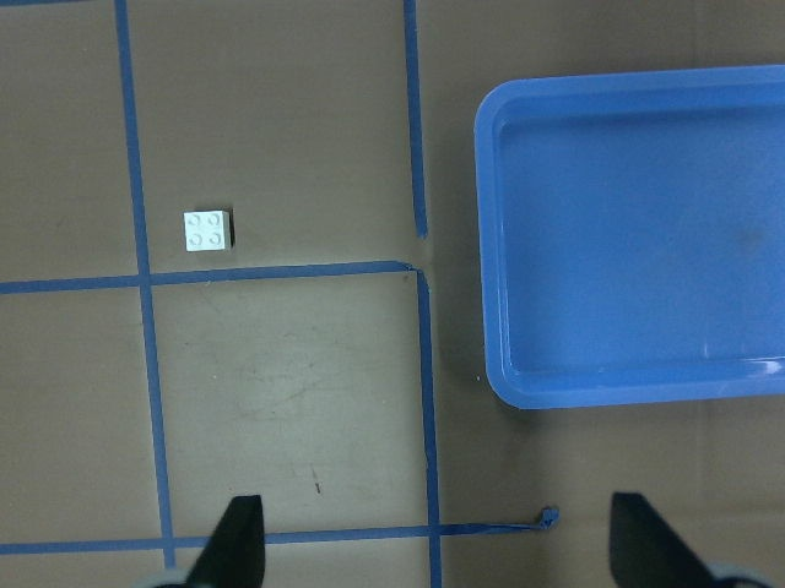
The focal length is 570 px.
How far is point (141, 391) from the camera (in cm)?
50.2
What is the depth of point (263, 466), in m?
0.507
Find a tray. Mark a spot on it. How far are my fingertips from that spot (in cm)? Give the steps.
Where the fingertips would meet: at (439, 500), depth ≈ 16.0 cm
Tray: at (631, 189), depth ≈ 48.4 cm
Ahead = object depth - fingertip depth = 48.4 - 16.0 = 32.4 cm
Right of the fingertips ≈ 18.8 cm
Down from the fingertips ≈ -14.9 cm
Distance = sqrt(ahead^2 + right^2 + down^2) = sqrt(32.4^2 + 18.8^2 + (-14.9)^2) = 40.3 cm
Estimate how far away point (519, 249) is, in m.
0.488
